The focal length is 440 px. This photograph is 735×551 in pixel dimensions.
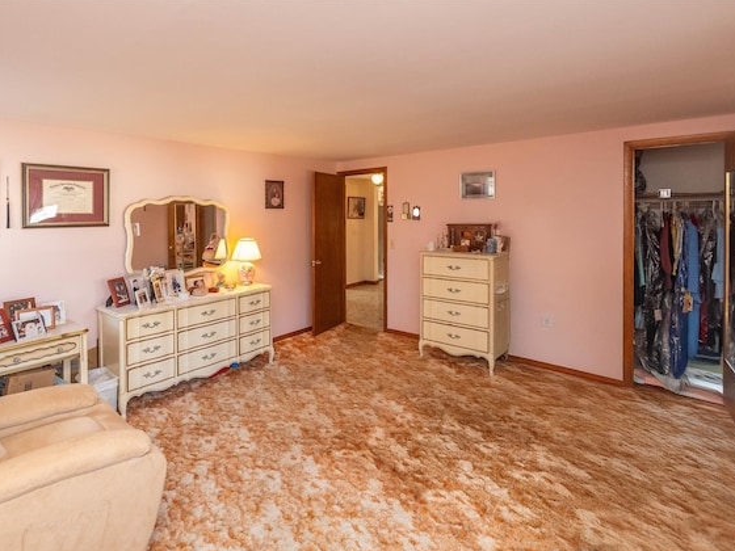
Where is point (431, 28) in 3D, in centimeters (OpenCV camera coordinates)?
(25, -97, 175)

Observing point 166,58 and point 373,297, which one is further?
point 373,297

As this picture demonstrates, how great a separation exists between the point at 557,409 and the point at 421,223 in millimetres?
2434

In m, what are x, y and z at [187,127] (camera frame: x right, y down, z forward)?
(-1.41, -1.15, 3.43)

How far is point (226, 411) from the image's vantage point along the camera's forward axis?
3.28 m

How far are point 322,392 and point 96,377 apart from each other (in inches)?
67.3

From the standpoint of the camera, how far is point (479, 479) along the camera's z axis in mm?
2460

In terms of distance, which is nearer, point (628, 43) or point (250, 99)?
point (628, 43)

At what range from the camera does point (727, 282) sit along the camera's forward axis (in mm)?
3169

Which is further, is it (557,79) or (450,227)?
(450,227)

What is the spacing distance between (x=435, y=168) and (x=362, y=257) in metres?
4.55

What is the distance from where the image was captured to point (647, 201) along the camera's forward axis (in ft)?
13.6

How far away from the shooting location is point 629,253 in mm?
3751

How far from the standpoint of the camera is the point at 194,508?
218 centimetres

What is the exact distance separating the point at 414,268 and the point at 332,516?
132 inches

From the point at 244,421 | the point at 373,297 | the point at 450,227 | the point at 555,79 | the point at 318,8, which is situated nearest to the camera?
the point at 318,8

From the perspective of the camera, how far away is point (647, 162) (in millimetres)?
4410

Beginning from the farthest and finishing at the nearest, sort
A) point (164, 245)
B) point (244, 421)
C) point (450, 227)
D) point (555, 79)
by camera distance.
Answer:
1. point (450, 227)
2. point (164, 245)
3. point (244, 421)
4. point (555, 79)

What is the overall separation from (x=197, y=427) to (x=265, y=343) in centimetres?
139

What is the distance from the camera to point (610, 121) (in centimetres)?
348

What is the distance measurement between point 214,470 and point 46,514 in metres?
1.05

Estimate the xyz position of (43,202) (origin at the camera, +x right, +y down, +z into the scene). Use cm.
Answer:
(-239, -54, 321)

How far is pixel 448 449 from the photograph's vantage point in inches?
109
